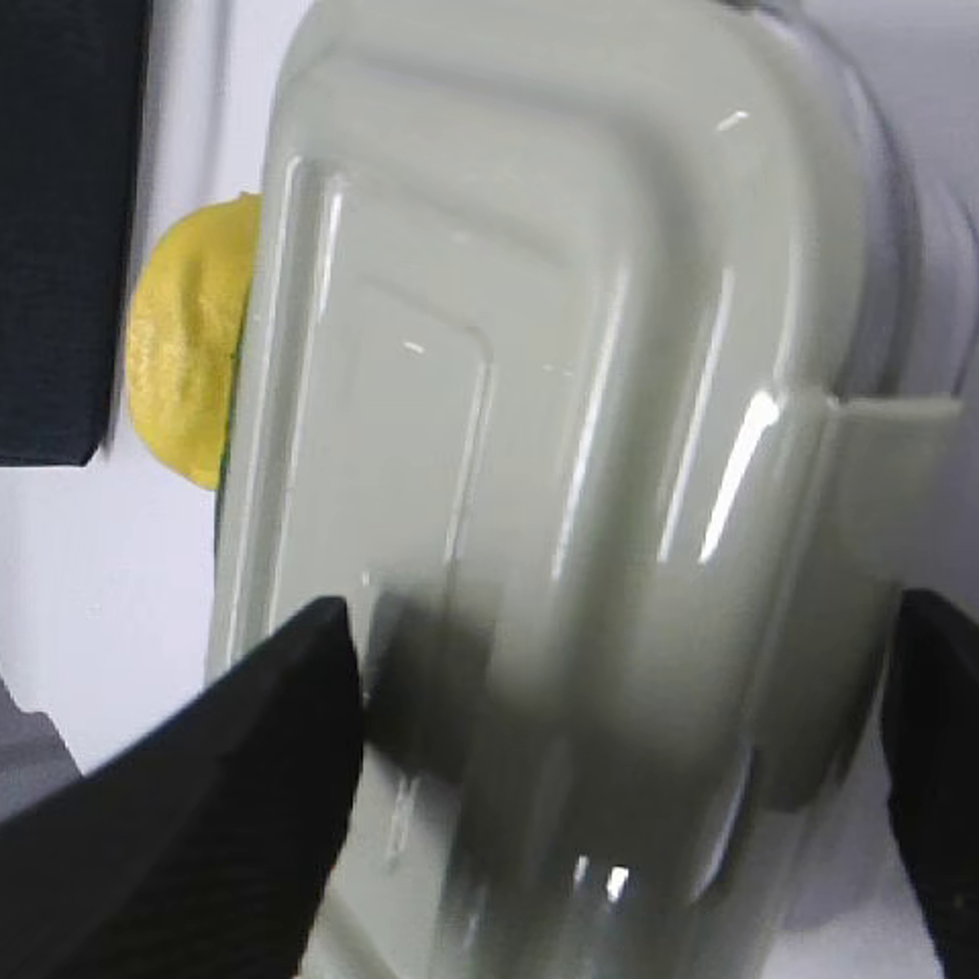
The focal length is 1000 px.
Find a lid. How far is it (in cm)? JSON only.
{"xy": [563, 408], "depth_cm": 8.7}
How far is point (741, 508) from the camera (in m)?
0.078
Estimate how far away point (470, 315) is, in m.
0.099
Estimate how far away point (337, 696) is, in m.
0.108
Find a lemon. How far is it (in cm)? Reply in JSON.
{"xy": [176, 357], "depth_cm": 20.3}
